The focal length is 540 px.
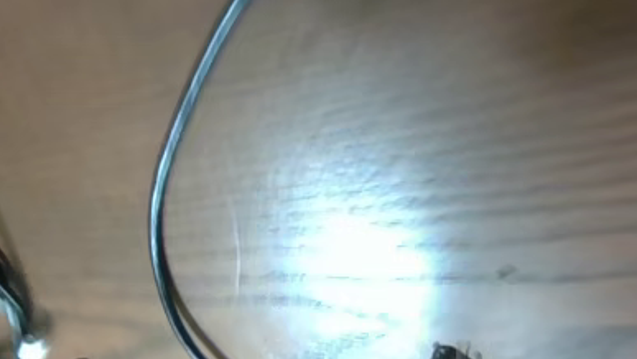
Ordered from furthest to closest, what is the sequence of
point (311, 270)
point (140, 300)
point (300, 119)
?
point (140, 300) > point (311, 270) > point (300, 119)

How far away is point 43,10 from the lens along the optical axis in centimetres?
17.0

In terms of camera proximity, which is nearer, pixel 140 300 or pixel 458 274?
pixel 458 274

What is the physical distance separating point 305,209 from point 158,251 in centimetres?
6.2

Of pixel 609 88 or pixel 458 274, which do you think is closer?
pixel 609 88

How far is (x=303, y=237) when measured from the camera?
180mm

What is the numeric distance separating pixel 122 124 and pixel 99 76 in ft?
0.057

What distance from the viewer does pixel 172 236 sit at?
193 millimetres

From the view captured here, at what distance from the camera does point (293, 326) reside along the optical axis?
0.196 meters

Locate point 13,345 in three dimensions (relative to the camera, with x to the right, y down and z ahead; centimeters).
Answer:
(-15.1, 8.2, 24.5)

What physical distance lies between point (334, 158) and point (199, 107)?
0.046 meters

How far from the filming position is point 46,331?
23.4 centimetres

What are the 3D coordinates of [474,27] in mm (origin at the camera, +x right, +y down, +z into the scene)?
(39, -38, 144)

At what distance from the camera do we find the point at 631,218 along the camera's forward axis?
6.03 inches

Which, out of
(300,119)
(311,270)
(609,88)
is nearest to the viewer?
(609,88)

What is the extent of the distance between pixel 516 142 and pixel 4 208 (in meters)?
0.195

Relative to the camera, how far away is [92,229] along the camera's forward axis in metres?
0.202

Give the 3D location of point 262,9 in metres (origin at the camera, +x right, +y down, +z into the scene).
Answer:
(-0.016, -0.048, 0.154)

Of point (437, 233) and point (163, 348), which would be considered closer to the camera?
point (437, 233)

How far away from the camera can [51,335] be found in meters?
0.234

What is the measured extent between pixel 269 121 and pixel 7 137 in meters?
0.109

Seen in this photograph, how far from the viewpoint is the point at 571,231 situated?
158mm
